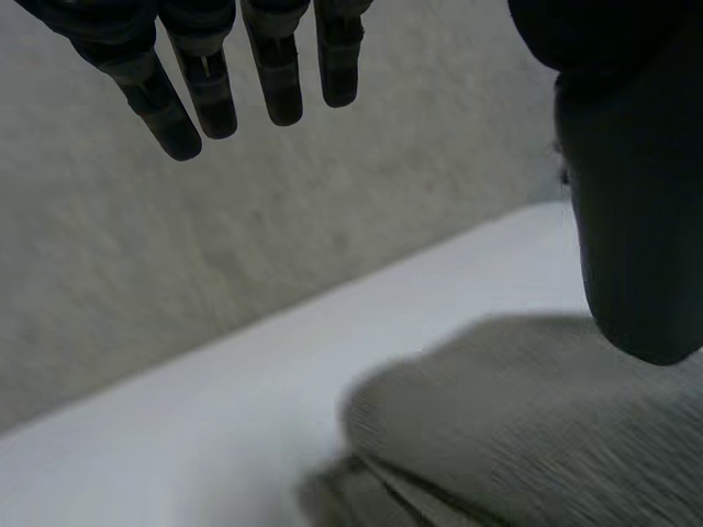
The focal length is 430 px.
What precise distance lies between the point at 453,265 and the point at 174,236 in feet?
1.286

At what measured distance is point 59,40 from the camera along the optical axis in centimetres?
48.6

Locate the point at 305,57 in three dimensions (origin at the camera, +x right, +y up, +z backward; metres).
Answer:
(-0.069, 0.308, -0.631)

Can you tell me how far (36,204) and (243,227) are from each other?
9.45 inches

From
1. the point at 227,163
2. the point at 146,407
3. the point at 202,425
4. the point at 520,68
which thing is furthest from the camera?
the point at 520,68

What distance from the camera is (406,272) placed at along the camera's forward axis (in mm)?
670

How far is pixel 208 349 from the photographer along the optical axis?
58.1 cm

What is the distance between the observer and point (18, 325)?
0.492 m

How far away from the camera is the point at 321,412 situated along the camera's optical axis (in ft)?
1.183

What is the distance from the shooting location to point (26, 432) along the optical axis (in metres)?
0.485

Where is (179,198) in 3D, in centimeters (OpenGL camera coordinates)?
(-22.7, 9.1, -56.5)

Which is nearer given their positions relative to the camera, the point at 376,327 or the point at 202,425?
the point at 202,425

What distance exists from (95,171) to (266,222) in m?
0.221

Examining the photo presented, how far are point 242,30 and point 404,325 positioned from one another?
45.4cm

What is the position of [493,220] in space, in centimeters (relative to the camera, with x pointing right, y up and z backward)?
(27.5, 9.2, -83.9)

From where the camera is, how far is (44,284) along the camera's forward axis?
1.642 ft

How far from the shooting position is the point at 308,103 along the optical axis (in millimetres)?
638

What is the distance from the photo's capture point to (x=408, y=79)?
2.353ft

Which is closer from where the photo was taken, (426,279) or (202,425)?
(202,425)

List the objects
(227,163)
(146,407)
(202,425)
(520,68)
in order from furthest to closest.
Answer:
(520,68)
(227,163)
(146,407)
(202,425)

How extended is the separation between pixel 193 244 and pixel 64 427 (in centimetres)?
25.6

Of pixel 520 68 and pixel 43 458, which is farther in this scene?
pixel 520 68

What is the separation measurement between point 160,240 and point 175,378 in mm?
176
